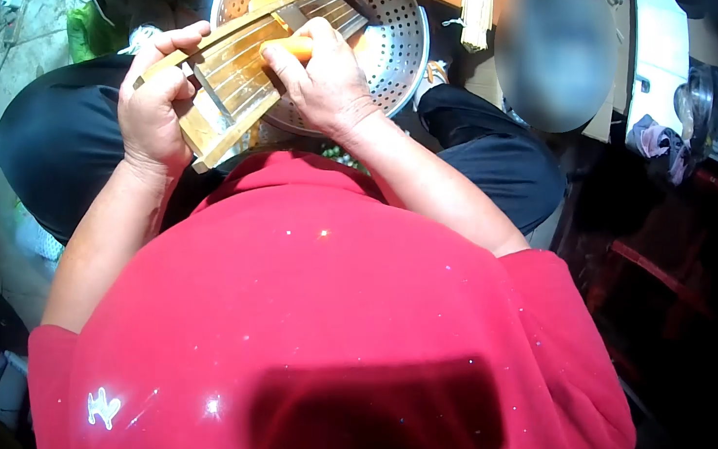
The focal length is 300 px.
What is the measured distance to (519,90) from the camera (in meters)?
0.705

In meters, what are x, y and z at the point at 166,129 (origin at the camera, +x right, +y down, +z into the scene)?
(-0.138, -0.066, 0.176)

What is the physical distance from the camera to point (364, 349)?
14.1 cm

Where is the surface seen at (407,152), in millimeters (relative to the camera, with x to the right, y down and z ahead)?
(46, -65, 271)

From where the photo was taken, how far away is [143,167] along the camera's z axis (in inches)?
7.24

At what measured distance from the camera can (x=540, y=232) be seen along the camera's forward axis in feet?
4.082

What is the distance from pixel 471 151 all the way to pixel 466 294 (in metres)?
0.264

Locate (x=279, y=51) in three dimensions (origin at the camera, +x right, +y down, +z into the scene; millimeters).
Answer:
(-71, -158, 236)

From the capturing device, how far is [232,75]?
0.230 metres

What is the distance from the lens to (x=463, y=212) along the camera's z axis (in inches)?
10.45

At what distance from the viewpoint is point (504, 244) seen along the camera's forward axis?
267 mm

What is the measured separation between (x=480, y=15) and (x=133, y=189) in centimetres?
51.5

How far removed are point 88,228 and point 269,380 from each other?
0.646 feet

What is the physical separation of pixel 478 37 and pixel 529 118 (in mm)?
426

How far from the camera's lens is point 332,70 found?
0.236m

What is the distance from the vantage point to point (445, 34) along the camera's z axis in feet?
1.965
